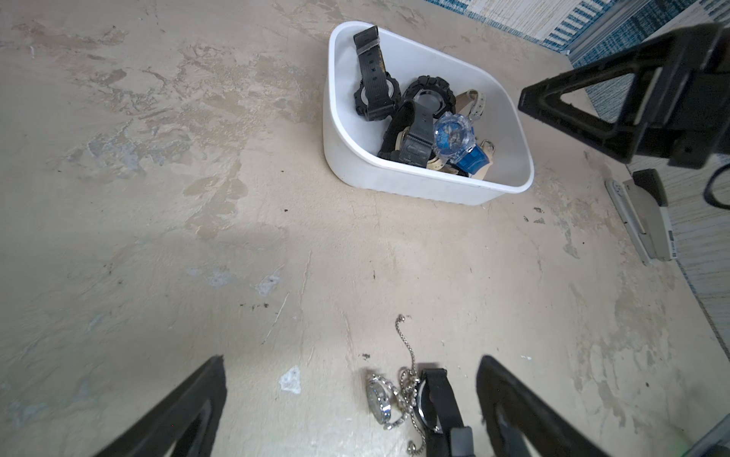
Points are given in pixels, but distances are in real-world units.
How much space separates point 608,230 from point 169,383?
0.610 meters

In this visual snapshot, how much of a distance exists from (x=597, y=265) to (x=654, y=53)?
0.339m

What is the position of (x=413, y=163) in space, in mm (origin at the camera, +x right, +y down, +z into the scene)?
(55, -49, 229)

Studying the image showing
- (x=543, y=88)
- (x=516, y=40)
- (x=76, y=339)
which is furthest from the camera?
(x=516, y=40)

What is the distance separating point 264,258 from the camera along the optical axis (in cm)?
21.3

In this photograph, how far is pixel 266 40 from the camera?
295 millimetres

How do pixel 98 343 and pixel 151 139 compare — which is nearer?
pixel 98 343

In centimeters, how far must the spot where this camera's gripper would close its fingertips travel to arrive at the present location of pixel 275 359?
12.1

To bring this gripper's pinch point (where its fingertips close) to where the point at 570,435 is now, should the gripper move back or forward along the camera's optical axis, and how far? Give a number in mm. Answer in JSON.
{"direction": "back", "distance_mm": 33}

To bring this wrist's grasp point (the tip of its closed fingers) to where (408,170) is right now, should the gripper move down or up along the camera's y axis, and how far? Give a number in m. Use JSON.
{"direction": "up", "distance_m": 0.090}

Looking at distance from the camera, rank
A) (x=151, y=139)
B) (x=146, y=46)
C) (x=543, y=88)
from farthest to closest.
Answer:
(x=146, y=46)
(x=151, y=139)
(x=543, y=88)

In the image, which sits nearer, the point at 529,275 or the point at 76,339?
the point at 76,339

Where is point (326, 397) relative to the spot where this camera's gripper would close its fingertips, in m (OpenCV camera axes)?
(-0.020, 0.075, 0.099)

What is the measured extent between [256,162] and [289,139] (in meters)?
0.043

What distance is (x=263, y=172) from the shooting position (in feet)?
0.782

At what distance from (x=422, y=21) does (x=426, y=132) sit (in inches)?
13.13

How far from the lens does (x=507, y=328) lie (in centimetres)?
27.9

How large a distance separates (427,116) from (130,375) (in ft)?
0.961

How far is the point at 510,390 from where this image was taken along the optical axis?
0.080m

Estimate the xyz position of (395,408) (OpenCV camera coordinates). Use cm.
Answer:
(3.5, 14.3, 20.9)

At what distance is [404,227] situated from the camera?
275 mm

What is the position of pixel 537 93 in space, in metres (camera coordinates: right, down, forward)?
(0.141, -0.091, 0.194)

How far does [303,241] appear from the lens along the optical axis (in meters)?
0.229

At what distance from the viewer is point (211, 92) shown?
0.247 meters

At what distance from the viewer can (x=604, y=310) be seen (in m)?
0.350

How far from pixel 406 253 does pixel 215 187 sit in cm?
18.8
